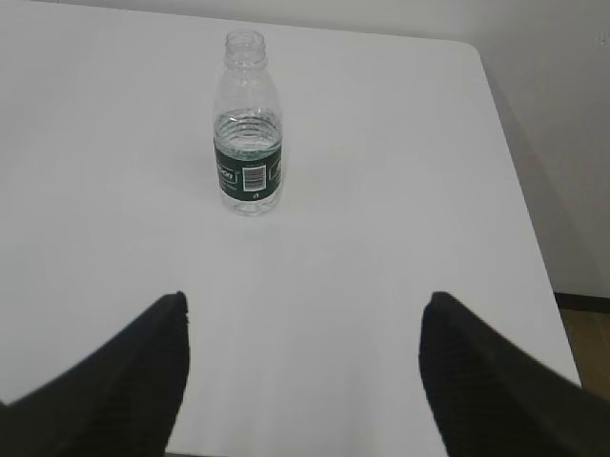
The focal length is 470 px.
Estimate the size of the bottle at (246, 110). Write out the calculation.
True size ≈ 16.8 cm
Opposite edges: (243, 29), (251, 214)
Apparent size = sqrt((251 - 243)^2 + (214 - 29)^2) = 185 px
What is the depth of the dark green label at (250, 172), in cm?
42.5
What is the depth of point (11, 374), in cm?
34.7
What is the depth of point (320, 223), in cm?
46.0
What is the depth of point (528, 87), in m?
0.752
